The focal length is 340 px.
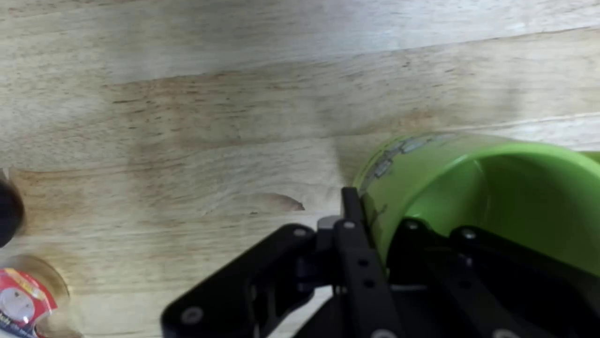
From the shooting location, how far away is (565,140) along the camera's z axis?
22.0 centimetres

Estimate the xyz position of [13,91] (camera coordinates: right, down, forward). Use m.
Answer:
(-0.206, -0.057, 0.247)

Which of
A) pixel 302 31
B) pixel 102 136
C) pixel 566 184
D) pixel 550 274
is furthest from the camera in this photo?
pixel 102 136

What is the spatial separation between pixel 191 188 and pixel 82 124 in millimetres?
90

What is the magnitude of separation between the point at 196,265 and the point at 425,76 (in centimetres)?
21.5

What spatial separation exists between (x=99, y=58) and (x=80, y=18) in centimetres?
2.8

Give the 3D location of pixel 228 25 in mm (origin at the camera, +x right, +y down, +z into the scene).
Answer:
(-47, -94, 223)

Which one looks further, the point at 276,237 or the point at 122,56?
the point at 122,56

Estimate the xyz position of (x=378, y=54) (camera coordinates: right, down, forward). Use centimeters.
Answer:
(4.9, -7.4, 21.8)

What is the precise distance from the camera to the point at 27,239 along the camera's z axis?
274mm

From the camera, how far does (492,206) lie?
0.18 meters

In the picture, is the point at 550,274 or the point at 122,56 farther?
the point at 122,56

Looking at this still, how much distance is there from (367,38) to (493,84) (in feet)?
0.28

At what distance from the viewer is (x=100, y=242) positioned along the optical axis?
0.884 feet

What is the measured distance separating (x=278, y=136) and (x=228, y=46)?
0.07 m

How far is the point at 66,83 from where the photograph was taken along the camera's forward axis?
242 millimetres

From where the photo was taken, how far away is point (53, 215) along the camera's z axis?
267 millimetres

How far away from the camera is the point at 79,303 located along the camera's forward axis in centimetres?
28.5

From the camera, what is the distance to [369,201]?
0.15 m

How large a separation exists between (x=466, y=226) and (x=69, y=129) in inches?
10.42

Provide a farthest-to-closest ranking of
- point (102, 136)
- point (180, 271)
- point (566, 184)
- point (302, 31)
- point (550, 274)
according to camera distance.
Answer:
point (180, 271)
point (102, 136)
point (302, 31)
point (566, 184)
point (550, 274)

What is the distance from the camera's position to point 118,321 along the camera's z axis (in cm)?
28.6

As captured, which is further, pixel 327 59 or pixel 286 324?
pixel 327 59
